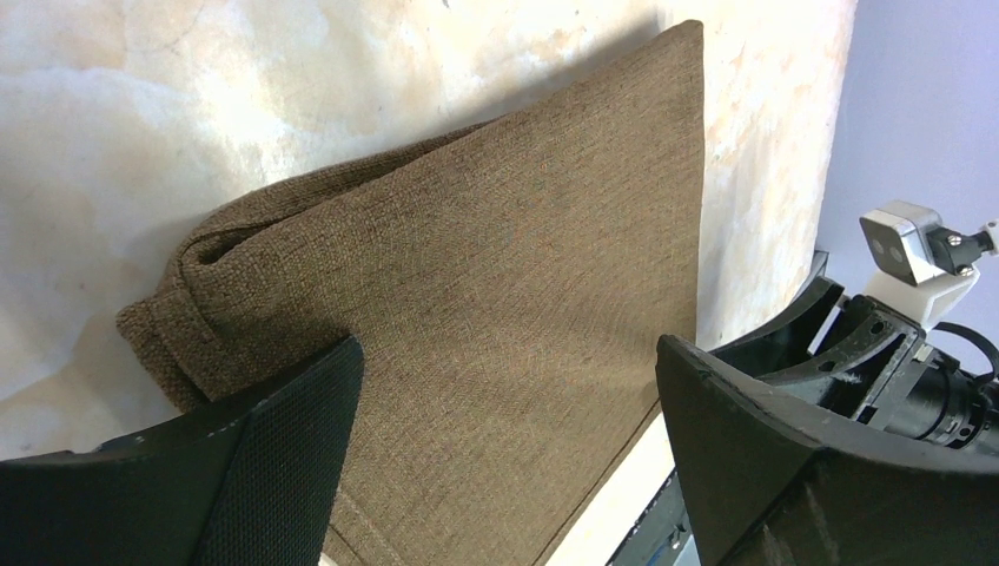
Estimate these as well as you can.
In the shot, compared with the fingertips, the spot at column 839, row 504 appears lower.
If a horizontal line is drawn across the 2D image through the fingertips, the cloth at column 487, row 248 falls above it.
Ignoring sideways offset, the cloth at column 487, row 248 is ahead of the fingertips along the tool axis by 4.1cm.
